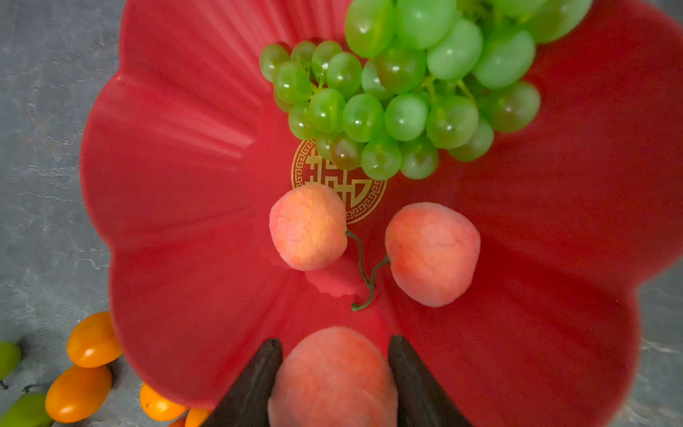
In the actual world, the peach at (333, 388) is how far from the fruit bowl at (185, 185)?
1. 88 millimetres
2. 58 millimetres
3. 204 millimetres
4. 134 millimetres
4. 134 millimetres

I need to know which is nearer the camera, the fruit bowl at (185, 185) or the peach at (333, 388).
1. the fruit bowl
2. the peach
2. the peach

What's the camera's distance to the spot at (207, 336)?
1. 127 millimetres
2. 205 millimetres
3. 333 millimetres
1. 127 millimetres

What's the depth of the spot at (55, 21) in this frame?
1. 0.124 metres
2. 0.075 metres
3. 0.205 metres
3. 0.205 metres

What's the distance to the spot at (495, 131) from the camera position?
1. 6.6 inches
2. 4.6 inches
2. 4.6 inches

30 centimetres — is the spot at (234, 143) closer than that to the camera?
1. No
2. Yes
2. Yes

